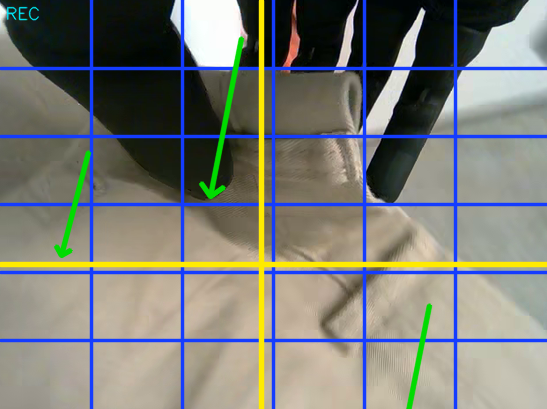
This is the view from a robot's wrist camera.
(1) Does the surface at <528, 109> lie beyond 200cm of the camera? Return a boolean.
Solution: False
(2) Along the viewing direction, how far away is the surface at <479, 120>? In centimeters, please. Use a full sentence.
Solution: The distance between the camera and the surface at <479, 120> comes out to 79.2cm.
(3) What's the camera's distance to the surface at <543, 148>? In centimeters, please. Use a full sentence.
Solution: The camera sees the surface at <543, 148> at a depth of 69.3cm.
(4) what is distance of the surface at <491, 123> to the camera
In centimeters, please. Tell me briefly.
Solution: The surface at <491, 123> is at a depth of 77.4cm.
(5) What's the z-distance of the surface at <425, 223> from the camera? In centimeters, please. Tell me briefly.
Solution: The depth of the surface at <425, 223> is 70.3cm.
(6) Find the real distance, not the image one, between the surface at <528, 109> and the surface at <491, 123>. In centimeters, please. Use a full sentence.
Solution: The direct distance between the surface at <528, 109> and the surface at <491, 123> works out to 7.8cm.
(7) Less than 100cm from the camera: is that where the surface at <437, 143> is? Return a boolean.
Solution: True
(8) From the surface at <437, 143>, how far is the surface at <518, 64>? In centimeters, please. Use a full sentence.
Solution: Between the surface at <437, 143> and the surface at <518, 64>, the distance is 23.3cm.
